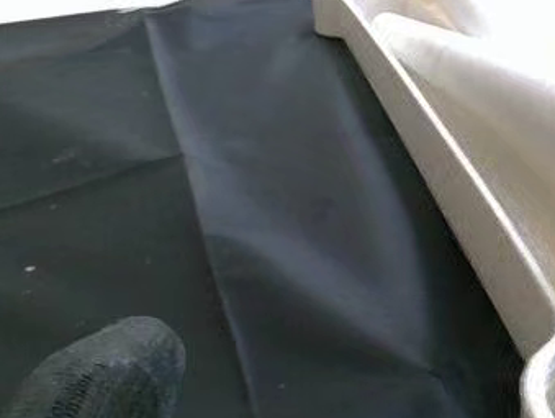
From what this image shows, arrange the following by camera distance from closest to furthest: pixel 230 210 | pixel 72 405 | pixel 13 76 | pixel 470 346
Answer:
pixel 72 405 < pixel 470 346 < pixel 230 210 < pixel 13 76

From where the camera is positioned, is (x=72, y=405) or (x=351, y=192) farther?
(x=351, y=192)

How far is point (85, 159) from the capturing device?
0.40 m

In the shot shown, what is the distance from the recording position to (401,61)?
0.42 m

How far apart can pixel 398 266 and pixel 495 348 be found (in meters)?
0.06

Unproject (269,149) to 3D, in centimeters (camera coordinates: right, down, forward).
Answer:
(-0.4, -3.3, 38.2)

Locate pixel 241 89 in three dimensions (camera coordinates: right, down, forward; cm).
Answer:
(-2.4, -8.1, 47.2)

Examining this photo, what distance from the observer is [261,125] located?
0.41 m

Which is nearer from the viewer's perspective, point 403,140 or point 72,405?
point 72,405

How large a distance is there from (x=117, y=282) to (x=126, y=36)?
37.9cm

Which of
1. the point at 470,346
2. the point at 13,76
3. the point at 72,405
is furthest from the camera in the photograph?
the point at 13,76

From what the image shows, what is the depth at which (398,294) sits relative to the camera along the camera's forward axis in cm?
25.6

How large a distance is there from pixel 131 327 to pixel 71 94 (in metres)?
0.43

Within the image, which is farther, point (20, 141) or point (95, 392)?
point (20, 141)

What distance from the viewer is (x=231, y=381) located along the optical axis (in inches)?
8.92

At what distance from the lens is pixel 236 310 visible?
260 mm

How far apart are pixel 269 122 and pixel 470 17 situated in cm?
14.4

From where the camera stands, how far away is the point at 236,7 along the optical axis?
25.52 inches

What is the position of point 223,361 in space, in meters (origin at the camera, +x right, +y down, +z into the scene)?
(-0.019, 0.054, 0.235)

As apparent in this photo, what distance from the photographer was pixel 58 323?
26.6cm

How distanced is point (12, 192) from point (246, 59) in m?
0.22

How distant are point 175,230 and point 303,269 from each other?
0.07 m

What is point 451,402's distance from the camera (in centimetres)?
21.0
